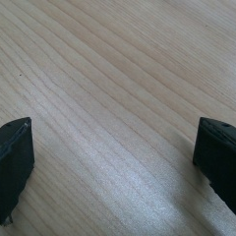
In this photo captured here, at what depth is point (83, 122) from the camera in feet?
0.37

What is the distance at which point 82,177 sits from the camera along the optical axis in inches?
3.87

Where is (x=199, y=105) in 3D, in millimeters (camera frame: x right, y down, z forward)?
(44, -7, 124)

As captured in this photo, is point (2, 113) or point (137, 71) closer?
point (2, 113)

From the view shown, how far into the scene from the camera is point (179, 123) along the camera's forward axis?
117 millimetres

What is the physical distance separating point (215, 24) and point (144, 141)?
0.11 meters

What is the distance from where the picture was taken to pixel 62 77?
0.12 metres

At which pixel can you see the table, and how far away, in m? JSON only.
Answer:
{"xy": [142, 187], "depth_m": 0.099}

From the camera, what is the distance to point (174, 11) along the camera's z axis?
163 millimetres

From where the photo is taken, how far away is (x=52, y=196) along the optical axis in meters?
0.09

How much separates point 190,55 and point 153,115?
53 millimetres

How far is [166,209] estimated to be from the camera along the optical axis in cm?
9.5

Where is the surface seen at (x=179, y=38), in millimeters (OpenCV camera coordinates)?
(41, -53, 149)

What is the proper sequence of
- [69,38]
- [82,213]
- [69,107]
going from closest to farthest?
1. [82,213]
2. [69,107]
3. [69,38]

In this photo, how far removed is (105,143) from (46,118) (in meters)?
0.04

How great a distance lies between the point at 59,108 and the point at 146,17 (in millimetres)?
96

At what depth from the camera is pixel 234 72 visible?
0.453 ft

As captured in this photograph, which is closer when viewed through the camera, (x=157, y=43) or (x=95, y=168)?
(x=95, y=168)
